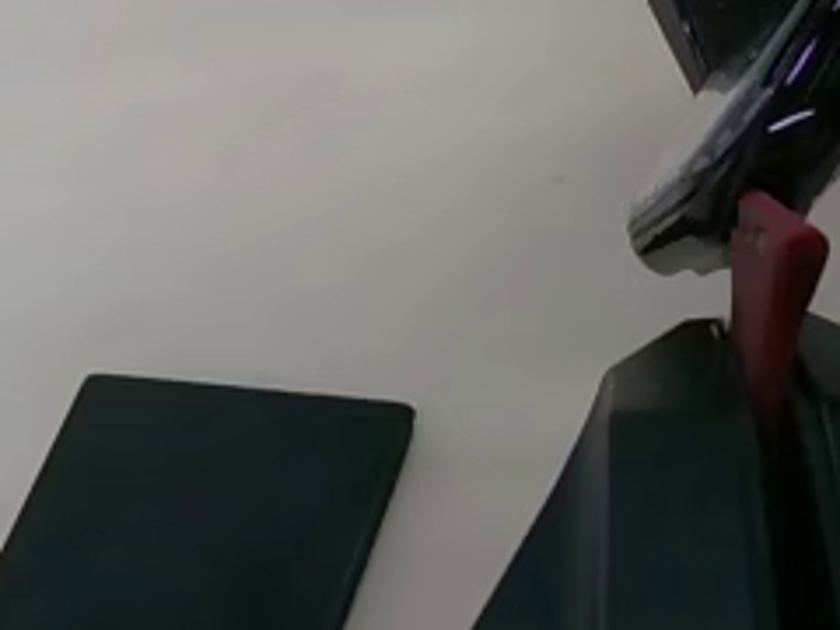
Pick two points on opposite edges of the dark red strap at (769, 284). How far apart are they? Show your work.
Actual size ~ 1.1 cm
Opposite edges: (746, 381), (789, 207)
Size in pixels = sqrt((789 - 746)**2 + (381 - 207)**2) = 179 px
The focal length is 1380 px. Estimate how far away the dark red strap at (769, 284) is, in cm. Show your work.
Depth = focal length * actual size / size in pixels = 1380 * 1.1 / 179 = 8.5 cm
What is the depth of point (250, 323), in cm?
21.4
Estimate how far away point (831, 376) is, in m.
0.082
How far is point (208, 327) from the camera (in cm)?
21.6
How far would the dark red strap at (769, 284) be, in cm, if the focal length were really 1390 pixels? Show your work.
Depth = focal length * actual size / size in pixels = 1390 * 1.1 / 179 = 8.5 cm
